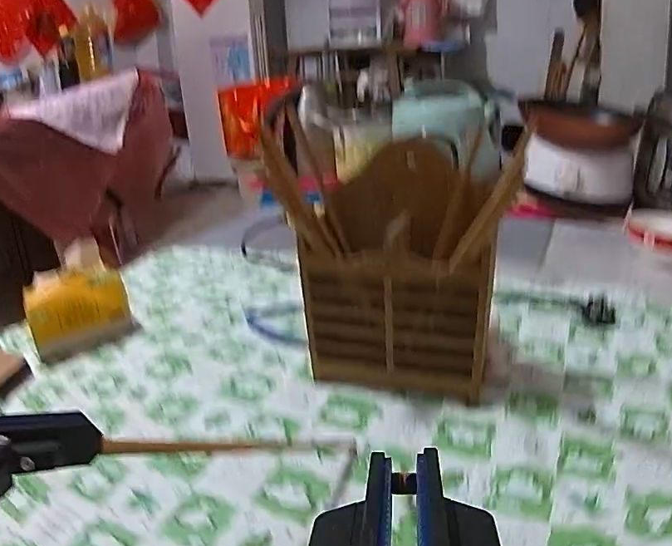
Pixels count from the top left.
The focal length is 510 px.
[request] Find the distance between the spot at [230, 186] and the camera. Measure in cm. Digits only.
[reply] 281.6
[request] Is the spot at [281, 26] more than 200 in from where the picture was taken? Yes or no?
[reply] No
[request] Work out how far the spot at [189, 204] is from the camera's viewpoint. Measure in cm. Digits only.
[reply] 267.0
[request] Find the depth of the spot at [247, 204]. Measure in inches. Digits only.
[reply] 87.4
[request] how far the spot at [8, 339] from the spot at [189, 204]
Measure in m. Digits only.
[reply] 2.210
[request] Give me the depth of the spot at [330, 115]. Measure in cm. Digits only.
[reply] 110.0
